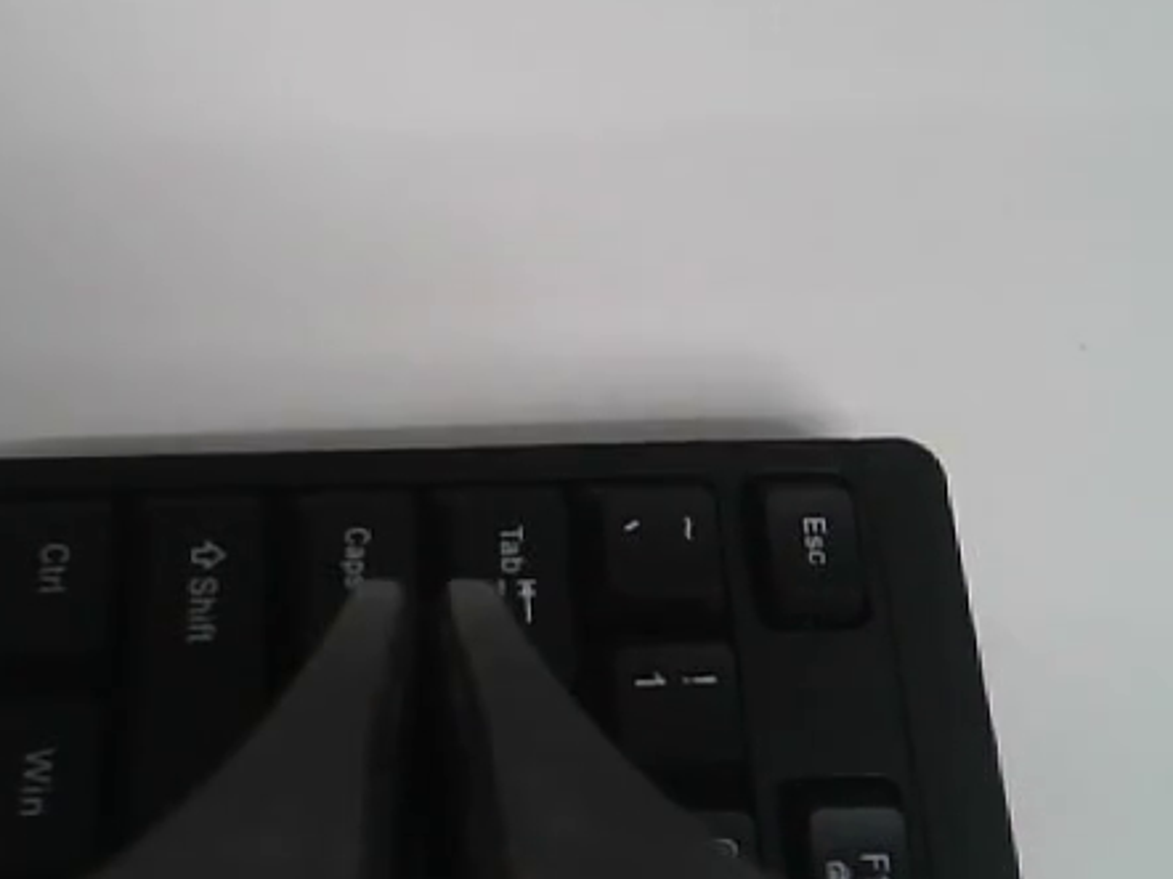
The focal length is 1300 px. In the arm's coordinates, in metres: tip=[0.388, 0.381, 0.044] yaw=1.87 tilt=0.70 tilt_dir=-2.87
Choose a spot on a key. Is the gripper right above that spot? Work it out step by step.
Key: pixel (200, 630)
Spot straight below the gripper: (400, 775)
Error right in the picture ≈ -0.025 m
Error up in the picture ≈ 0.015 m
Picture right, in the arm's axes = (cos(yaw), sin(yaw)) = (cos(1.87), sin(1.87)) = (-0.295, 0.956)
Picture up, in the arm's axes = (-sin(yaw), cos(yaw)) = (-0.956, -0.295)
Move = error right × picture right + error up × picture up = -0.025 × (-0.295, 0.956) + 0.015 × (-0.956, -0.295) = (-0.007, -0.028) m
Target = tip + move = (0.388, 0.381) + (-0.007, -0.028) = (0.381, 0.353) m
Distance to move = √((-0.007)² + (-0.028)²) = 0.029 m
Lined up (within 0.02 m)? 0.029 ≥ 0.02, so no
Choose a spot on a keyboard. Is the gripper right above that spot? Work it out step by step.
Keyboard: pixel (75, 630)
Spot straight below the gripper: (400, 775)
Error right in the picture ≈ -0.040 m
Error up in the picture ≈ 0.014 m
Picture right, in the arm's axes = (cos(yaw), sin(yaw)) = (cos(1.87), sin(1.87)) = (-0.295, 0.956)
Picture up, in the arm's axes = (-sin(yaw), cos(yaw)) = (-0.956, -0.295)
Move = error right × picture right + error up × picture up = -0.040 × (-0.295, 0.956) + 0.014 × (-0.956, -0.295) = (-0.002, -0.042) m
Target = tip + move = (0.388, 0.381) + (-0.002, -0.042) = (0.386, 0.339) m
Distance to move = √((-0.002)² + (-0.042)²) = 0.042 m
Lined up (within 0.02 m)? 0.042 ≥ 0.02, so no
